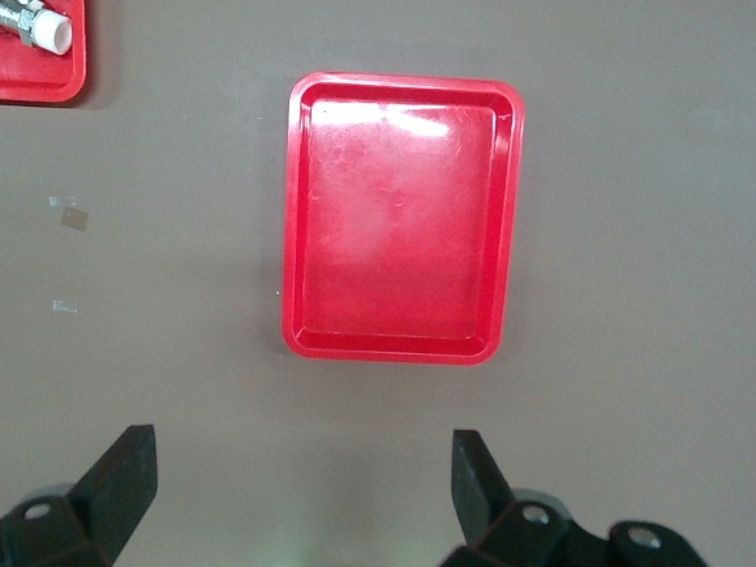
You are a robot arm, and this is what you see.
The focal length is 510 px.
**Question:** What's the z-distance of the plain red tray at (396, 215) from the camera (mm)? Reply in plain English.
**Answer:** 607 millimeters from the camera.

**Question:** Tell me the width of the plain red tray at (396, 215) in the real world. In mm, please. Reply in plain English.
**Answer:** I'd say 263 millimeters.

